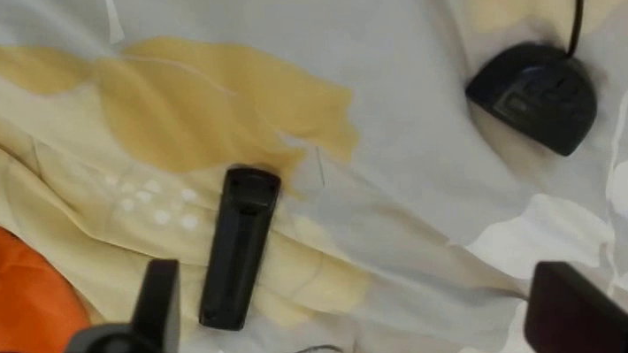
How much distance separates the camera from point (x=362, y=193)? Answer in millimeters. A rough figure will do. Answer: About 605 millimetres
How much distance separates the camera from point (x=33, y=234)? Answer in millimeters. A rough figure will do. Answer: About 575 millimetres
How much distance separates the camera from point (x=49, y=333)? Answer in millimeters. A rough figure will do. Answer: About 659 millimetres
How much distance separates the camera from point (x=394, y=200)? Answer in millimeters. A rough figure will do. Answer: About 609 millimetres
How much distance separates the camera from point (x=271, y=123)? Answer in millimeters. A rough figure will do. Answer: About 569 millimetres
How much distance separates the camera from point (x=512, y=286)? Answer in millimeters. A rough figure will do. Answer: About 669 millimetres
